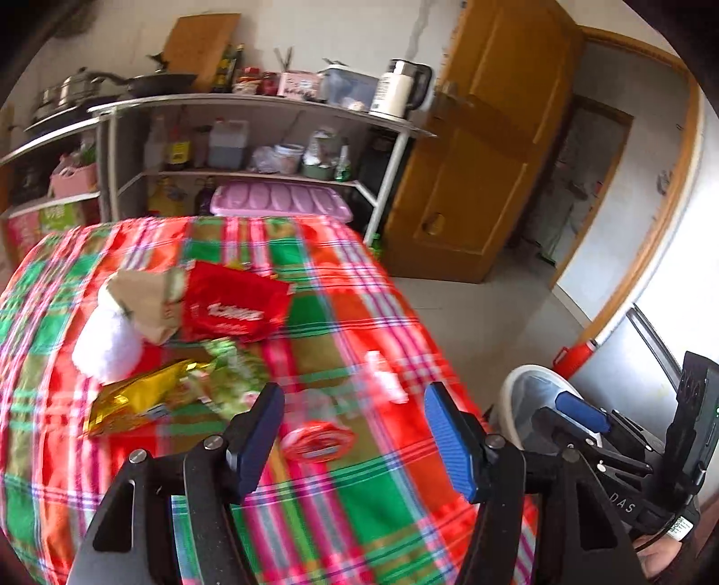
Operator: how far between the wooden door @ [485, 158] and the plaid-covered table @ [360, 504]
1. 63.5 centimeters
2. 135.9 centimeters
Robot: 2
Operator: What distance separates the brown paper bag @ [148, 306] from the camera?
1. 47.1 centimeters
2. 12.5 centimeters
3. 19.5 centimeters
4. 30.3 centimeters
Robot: 3
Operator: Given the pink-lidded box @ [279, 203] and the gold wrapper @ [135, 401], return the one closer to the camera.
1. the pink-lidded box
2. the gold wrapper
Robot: 2
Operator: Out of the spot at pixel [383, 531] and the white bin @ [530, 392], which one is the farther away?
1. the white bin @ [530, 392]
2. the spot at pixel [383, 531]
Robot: 1
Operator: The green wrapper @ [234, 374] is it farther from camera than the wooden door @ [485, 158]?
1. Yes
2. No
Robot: 2
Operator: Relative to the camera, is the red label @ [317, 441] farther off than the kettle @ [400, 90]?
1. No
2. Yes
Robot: 1
